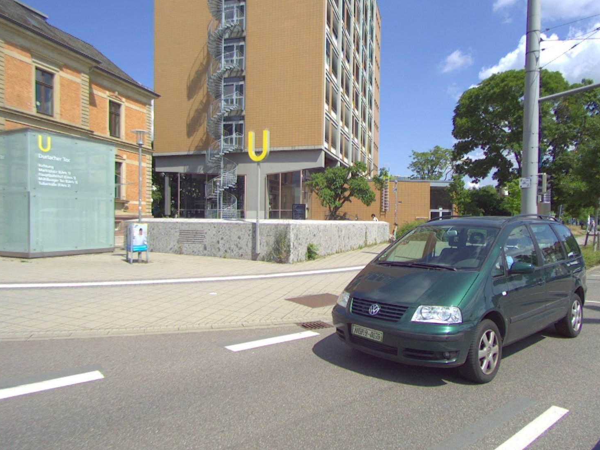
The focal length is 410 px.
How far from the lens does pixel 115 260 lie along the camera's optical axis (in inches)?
526

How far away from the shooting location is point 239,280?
10.2 m

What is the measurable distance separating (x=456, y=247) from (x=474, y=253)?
909 millimetres

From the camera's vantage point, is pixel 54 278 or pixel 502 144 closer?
pixel 54 278

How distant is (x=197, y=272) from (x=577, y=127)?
46300 mm

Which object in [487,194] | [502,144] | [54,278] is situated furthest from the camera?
[487,194]

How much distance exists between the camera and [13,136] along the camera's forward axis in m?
13.6

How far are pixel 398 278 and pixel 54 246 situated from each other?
13.6m

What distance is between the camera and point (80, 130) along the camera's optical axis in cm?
2484

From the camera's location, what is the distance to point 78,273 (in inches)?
410

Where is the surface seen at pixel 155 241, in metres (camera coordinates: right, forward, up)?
(-5.89, 16.52, -0.63)

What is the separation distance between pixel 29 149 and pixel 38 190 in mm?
1307

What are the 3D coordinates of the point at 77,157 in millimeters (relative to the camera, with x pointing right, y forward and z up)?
(-8174, 14903, 2385)

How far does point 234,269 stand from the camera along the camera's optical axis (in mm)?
11899

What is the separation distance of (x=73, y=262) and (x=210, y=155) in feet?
94.5

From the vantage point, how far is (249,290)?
354 inches

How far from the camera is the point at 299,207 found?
113 feet

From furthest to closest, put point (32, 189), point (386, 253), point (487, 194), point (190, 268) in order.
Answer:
point (487, 194), point (32, 189), point (190, 268), point (386, 253)

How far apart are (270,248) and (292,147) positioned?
79.5 feet

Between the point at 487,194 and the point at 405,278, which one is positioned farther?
the point at 487,194

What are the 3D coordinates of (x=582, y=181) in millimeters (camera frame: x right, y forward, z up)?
(12227, 17958, 1822)

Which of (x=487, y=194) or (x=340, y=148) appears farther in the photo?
(x=487, y=194)

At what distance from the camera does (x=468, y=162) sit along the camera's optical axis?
5855 cm
